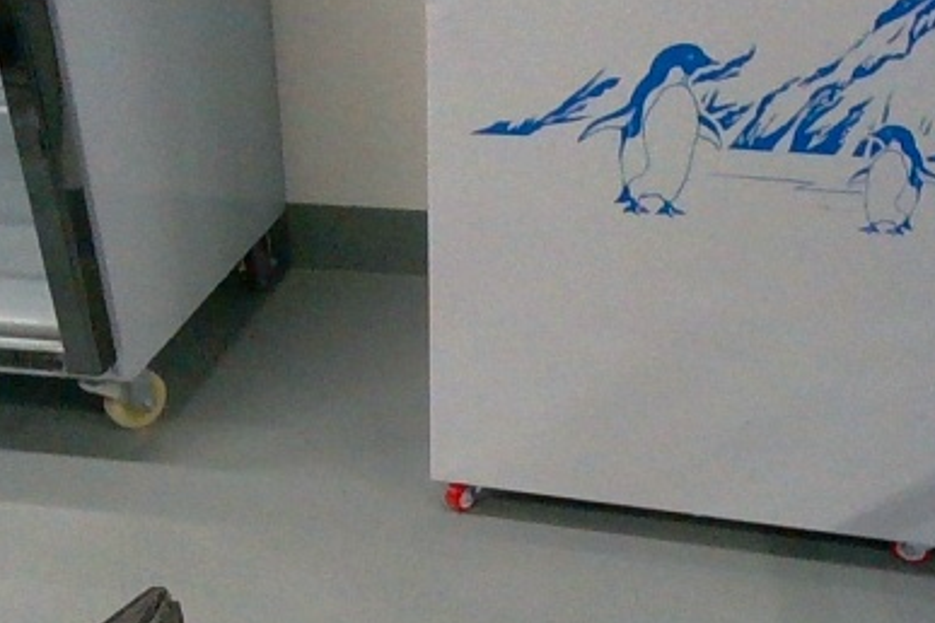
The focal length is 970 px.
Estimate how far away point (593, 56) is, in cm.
67.9
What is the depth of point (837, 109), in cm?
66.4
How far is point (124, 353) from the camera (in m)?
0.910
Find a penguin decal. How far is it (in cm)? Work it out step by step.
Position in the image: (895, 179)
Edges: (861, 146), (912, 216)
Span in pixels = √((912 − 861)² + (216 − 146)²) = 87 px
Physical span ≈ 6.4 cm
Distance = focal length × physical span / span in pixels = 970 × 6.4 / 87 = 71.4 cm
